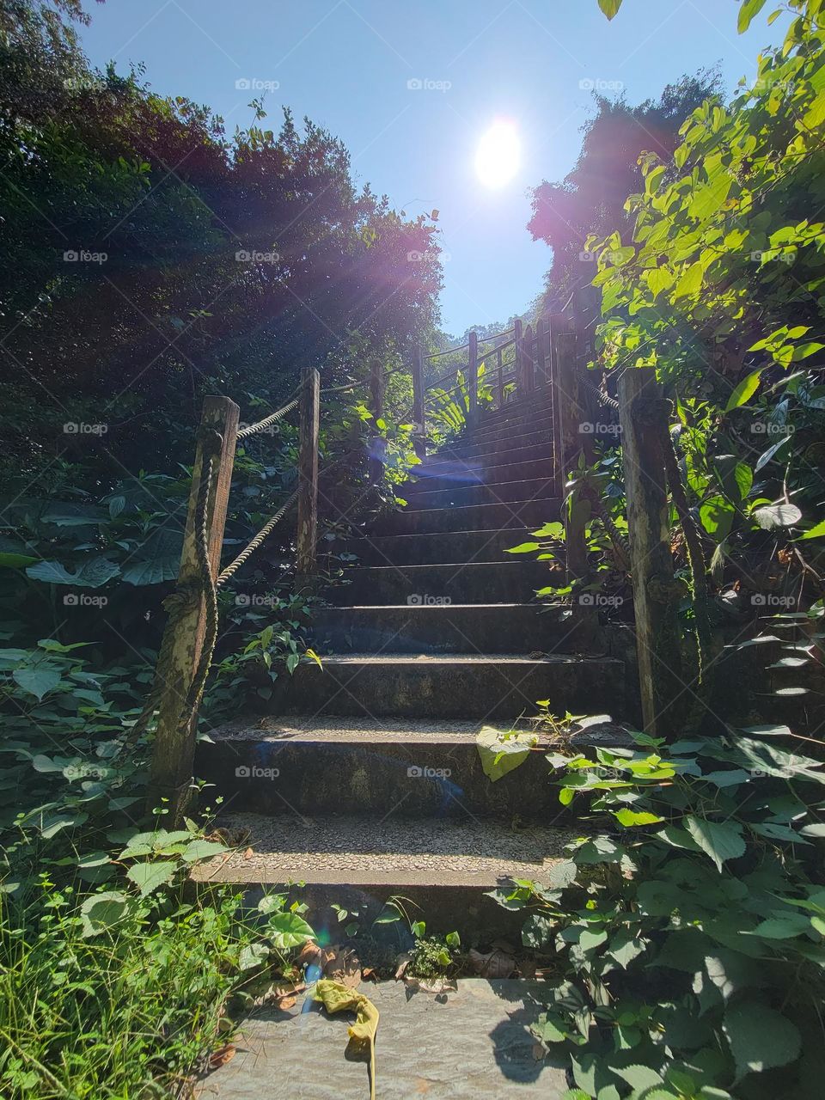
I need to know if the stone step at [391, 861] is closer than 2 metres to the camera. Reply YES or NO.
YES
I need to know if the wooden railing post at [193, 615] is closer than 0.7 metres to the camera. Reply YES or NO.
NO
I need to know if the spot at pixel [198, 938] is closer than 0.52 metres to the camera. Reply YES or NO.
NO
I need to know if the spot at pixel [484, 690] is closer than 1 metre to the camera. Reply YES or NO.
NO
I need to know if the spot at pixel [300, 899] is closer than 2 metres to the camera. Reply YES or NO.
YES
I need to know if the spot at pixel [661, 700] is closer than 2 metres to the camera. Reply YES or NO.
YES
